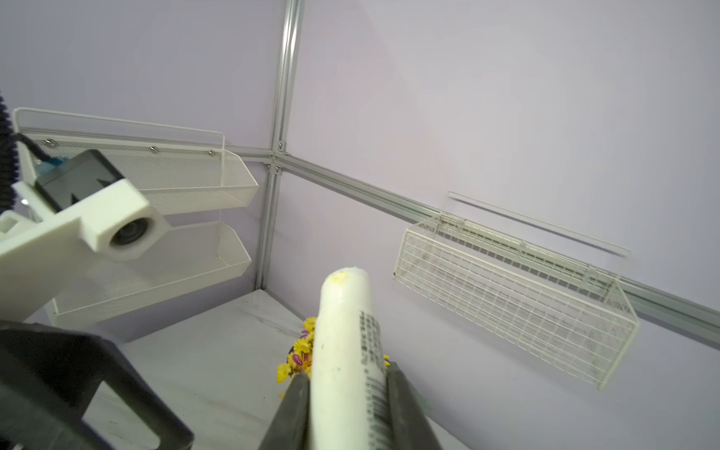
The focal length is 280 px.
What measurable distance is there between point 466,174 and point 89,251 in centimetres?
51.4

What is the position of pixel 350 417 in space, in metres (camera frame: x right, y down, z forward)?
(-0.003, 0.046, 0.070)

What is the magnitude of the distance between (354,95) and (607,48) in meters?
0.42

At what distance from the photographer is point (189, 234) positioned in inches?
25.37

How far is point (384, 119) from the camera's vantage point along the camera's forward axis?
59.9 centimetres

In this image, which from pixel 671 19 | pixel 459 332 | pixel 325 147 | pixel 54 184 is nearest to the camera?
pixel 54 184

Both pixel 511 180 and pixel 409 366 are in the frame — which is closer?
pixel 511 180

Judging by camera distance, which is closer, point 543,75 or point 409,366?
point 543,75

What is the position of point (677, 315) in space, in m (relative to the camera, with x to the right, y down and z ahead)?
(0.420, 0.113, 0.391)

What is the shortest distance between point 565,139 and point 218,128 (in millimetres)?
682

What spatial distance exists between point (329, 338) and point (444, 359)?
1.923 ft

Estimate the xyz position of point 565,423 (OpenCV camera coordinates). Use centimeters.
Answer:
(34.7, 31.4, 48.7)

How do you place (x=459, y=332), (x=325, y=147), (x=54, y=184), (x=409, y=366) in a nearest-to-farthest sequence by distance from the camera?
(x=54, y=184) → (x=459, y=332) → (x=409, y=366) → (x=325, y=147)

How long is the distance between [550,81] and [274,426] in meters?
0.54

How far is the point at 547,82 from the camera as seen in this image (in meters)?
0.44

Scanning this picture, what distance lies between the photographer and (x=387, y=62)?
1.895 feet

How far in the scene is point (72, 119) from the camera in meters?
0.44

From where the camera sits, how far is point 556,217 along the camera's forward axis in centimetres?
45.2

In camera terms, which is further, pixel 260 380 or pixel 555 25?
pixel 260 380

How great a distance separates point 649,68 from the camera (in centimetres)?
38.2

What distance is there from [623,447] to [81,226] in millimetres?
705

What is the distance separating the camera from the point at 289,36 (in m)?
0.70

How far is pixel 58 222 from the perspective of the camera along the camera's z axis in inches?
4.67
